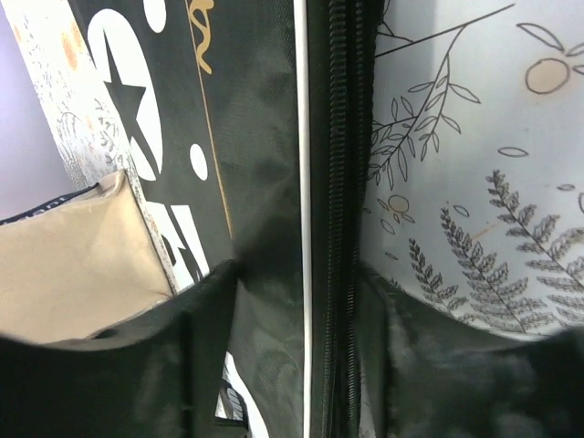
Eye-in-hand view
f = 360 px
> Taking the spot at (382, 417) as the closer one, how much farther is the spot at (413, 279)?
3.3 centimetres
> Is the spot at (515, 89) farther from the camera than the spot at (78, 227)?
No
> Of the spot at (120, 180) and the spot at (186, 115), which has the smaller depth?
The spot at (186, 115)
> What is the Euclidean distance between the spot at (58, 334) and the spot at (186, 115)?
25.6 centimetres
> Judge whether the spot at (58, 334) lies more than 14 centimetres away from the camera.
Yes
